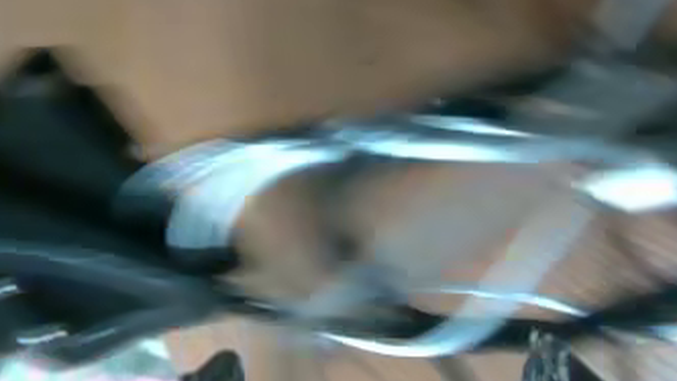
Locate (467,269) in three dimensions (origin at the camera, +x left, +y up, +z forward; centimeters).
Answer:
(-5.1, -3.1, 25.8)

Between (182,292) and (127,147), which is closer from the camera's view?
(182,292)

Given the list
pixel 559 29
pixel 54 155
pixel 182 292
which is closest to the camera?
pixel 182 292

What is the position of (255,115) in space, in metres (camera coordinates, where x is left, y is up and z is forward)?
(0.054, 0.050, 0.442)

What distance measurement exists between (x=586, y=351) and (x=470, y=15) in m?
0.124

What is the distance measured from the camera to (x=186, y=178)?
0.159m

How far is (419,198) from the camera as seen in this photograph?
0.283m

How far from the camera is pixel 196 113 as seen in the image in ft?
1.849

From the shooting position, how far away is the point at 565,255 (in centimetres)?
21.1

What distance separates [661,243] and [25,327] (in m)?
0.172

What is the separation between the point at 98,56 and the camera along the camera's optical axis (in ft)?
2.788

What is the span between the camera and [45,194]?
164 millimetres

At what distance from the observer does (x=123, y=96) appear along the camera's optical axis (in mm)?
852

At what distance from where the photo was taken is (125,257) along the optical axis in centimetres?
15.3

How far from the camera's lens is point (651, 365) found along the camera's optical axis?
0.186 m

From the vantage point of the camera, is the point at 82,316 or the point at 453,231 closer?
the point at 82,316

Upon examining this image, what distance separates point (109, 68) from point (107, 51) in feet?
0.068

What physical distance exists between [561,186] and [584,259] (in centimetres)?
2.4

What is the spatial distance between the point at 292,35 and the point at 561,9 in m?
0.206

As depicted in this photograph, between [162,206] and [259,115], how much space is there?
0.286 m

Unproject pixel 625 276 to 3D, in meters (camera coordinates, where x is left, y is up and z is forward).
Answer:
(-0.084, -0.025, 0.191)

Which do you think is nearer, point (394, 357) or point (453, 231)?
point (453, 231)

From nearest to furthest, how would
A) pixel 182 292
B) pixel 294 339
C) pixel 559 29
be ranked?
pixel 182 292
pixel 559 29
pixel 294 339
